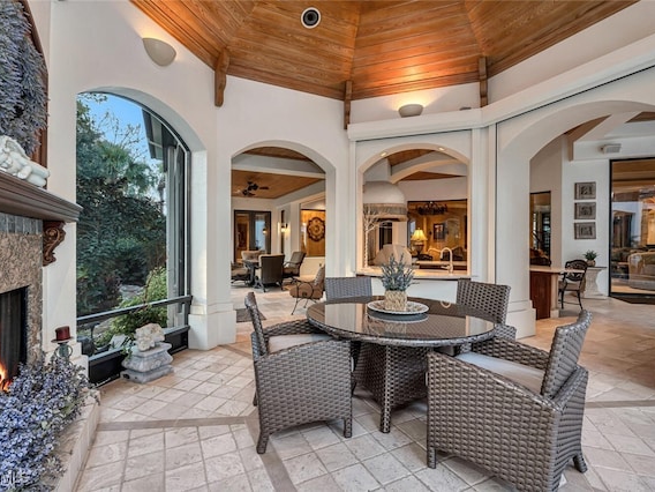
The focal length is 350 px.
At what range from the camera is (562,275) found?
7.03 meters

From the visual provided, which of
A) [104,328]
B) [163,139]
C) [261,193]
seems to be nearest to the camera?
[104,328]

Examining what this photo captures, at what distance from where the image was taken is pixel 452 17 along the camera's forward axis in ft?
14.1

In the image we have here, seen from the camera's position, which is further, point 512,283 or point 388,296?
point 512,283

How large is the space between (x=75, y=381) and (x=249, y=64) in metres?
3.96

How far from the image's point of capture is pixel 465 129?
4.74 m

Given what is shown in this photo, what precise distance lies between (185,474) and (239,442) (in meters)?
0.40

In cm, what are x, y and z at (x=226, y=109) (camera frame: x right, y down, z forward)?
(-127, -171, 439)

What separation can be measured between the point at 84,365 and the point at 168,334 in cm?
123

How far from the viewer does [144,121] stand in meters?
3.74

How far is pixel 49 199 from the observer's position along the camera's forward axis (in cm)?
172

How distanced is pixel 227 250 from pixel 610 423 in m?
4.00

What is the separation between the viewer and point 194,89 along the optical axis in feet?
13.0

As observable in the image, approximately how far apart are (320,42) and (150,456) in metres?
4.75

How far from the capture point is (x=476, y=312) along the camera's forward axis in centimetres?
292

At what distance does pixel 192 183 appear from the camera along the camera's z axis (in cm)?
429

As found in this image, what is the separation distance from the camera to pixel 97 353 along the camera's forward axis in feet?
10.4

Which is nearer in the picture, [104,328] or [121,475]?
[121,475]

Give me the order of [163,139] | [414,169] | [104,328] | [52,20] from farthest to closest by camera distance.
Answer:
[414,169]
[163,139]
[104,328]
[52,20]

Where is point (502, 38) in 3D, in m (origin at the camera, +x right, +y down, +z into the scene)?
(2.08, -2.48, 4.29)

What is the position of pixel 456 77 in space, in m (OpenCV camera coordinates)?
(1.74, -2.28, 4.86)

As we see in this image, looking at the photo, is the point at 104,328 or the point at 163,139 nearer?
the point at 104,328

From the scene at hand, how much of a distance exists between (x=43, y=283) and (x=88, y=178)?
111cm
